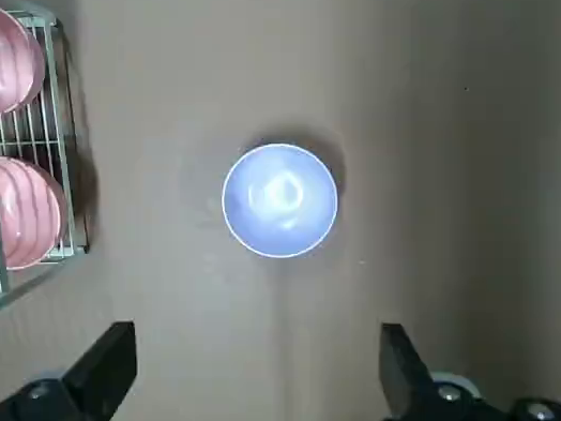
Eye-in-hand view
The remaining forward travel before the fingers are even with the small round pale lavender bowl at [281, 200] is 36.1 centimeters.
